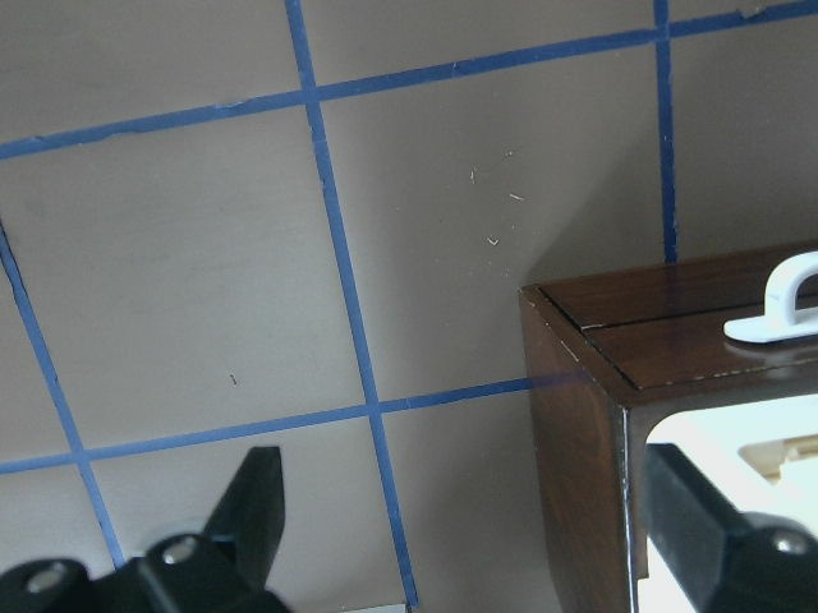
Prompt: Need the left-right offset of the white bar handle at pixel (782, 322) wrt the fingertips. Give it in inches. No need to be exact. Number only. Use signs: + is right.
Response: 6

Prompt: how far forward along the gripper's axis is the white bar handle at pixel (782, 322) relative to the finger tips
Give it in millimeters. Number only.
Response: 122

